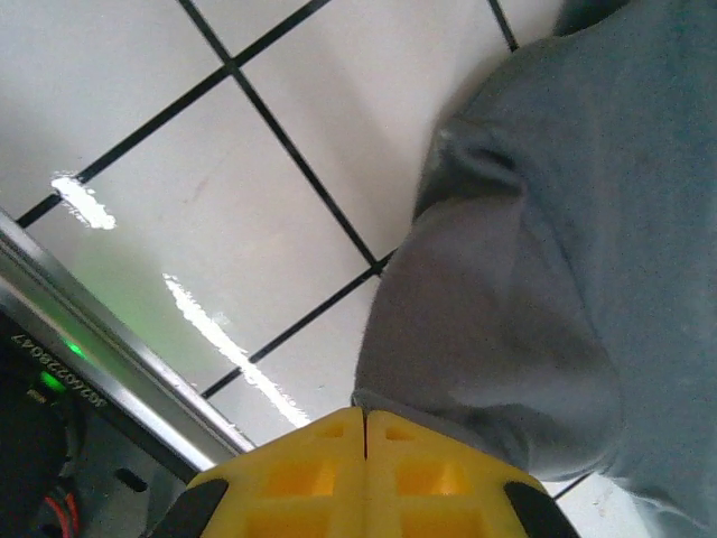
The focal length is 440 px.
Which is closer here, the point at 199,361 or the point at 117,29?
the point at 117,29

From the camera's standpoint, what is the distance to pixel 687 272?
0.780 ft

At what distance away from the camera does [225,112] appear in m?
0.165

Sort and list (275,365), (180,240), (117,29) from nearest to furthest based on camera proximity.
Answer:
(117,29), (180,240), (275,365)

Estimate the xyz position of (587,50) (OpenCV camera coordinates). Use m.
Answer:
(0.094, -0.089, 0.178)

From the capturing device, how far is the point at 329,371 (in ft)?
0.684

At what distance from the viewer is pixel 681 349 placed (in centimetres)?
25.5

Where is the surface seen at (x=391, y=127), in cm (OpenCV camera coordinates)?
(1.4, -5.9, 18.0)

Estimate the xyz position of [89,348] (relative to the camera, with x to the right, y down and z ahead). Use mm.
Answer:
(-108, 31, 177)

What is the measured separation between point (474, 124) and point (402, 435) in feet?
0.447

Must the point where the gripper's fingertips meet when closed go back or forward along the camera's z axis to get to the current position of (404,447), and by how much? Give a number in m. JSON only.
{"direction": "back", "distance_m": 0.019}

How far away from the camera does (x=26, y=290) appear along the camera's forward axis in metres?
0.166

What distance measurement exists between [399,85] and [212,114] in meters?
0.073

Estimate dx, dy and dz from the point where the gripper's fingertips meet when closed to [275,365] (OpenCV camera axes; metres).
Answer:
(-0.038, 0.009, 0.108)

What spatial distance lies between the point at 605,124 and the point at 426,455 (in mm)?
184

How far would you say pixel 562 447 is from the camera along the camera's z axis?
0.217m

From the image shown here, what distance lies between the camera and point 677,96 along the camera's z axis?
0.658 feet

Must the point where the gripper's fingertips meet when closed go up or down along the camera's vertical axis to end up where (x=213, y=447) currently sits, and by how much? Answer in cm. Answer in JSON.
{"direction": "down", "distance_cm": 4.6}

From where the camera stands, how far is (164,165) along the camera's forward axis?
6.52 inches

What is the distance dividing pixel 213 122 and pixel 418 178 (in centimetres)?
8.5

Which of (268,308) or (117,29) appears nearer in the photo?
(117,29)

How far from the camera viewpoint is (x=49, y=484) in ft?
0.587

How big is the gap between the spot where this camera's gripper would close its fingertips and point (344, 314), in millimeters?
108

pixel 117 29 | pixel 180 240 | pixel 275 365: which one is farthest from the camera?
pixel 275 365

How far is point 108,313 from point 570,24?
0.224 m

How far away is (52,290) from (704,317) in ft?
1.074
